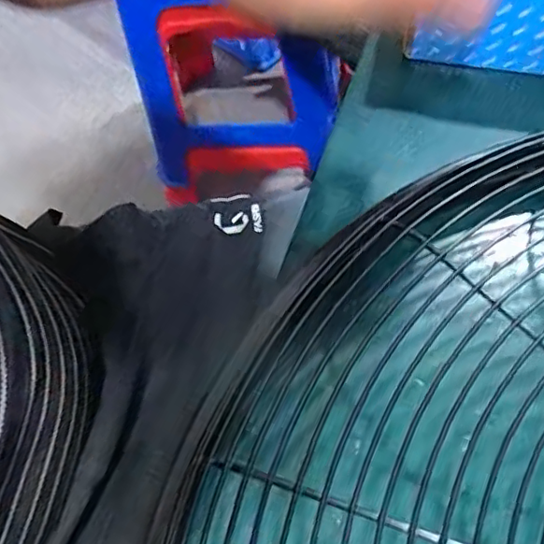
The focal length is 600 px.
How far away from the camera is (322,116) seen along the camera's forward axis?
3.243 feet

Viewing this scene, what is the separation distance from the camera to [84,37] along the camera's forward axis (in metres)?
1.33

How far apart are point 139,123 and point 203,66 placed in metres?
0.19

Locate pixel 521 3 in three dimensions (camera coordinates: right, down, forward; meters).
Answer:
(0.125, -0.135, 0.285)

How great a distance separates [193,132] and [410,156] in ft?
2.63

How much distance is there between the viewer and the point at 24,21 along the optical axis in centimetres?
131.9

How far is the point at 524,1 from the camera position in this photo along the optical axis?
28.2 cm

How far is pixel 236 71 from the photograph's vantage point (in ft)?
4.40

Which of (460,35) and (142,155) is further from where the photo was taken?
(142,155)

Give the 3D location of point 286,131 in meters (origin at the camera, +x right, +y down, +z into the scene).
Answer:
(0.027, -0.247, 1.042)

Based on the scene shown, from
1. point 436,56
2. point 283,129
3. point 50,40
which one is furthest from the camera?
point 50,40

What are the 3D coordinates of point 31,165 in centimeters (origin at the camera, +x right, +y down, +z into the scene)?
(-50.9, -22.9, 133.0)

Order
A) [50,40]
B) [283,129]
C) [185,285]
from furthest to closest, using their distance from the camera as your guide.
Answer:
[50,40]
[283,129]
[185,285]

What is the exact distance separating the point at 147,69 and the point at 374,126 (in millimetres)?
738

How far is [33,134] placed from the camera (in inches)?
52.49

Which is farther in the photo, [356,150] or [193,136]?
[193,136]

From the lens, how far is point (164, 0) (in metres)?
0.87

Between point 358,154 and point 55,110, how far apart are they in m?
1.17

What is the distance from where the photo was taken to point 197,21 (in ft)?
2.83

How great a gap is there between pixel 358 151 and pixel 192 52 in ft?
3.30

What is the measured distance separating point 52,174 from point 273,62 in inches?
20.85

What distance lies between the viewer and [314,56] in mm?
911
